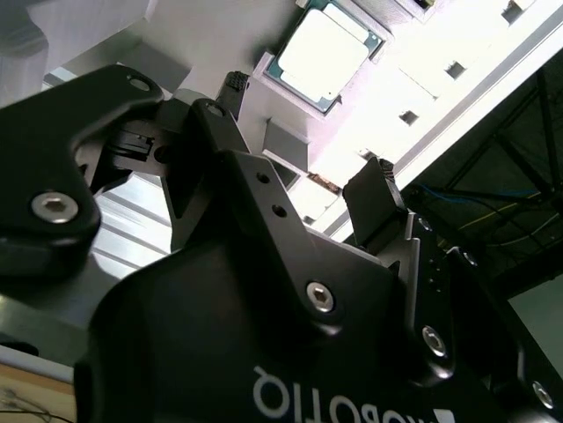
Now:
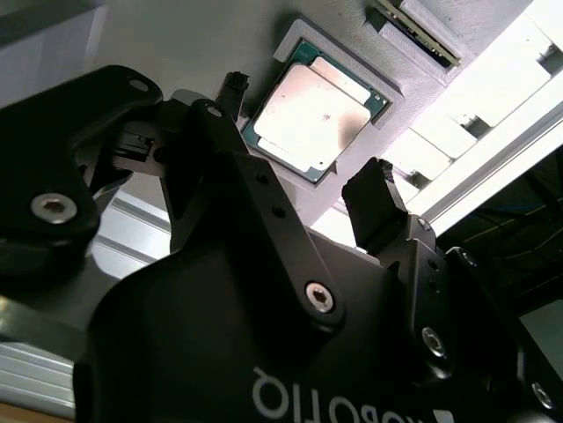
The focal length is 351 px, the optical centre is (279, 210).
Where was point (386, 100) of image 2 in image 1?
[380, 39]
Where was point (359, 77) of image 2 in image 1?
[360, 20]
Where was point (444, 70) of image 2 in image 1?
[423, 11]
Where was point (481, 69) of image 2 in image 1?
[455, 18]
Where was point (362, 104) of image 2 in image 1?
[363, 42]
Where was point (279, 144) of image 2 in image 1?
[297, 76]
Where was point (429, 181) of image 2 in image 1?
[417, 117]
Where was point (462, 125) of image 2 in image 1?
[442, 66]
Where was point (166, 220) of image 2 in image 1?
hidden
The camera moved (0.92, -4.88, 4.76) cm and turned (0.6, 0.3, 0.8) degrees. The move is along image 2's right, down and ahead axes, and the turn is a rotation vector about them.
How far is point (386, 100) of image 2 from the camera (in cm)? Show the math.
Same point in image 1: (380, 39)
Lens distortion: small
Corrected for the turn = (380, 39) rotated by (-0.6, -0.3, -0.8) degrees = (375, 42)
Shift in y = 42 - 100 = -58 px
Pixels from centre = 42 - 210 = -168 px
Depth = (focal length × move down - pixels from centre × move ahead) / shift = (351 × (-4.88) - (-168) × 4.76) / (-58) = (-1712.88 - (-799.68)) / (-58) = -913.2 / (-58) = 15.7 cm
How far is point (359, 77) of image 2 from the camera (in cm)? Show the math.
Same point in image 1: (360, 20)
Lens distortion: small
Corrected for the turn = (360, 20) rotated by (-0.6, -0.3, -0.8) degrees = (355, 24)
Shift in y = 24 - 77 = -53 px
Pixels from centre = 24 - 210 = -186 px
Depth = (focal length × move down - pixels from centre × move ahead) / shift = (351 × (-4.88) - (-186) × 4.76) / (-53) = (-1712.88 - (-885.36)) / (-53) = -827.52 / (-53) = 15.6 cm
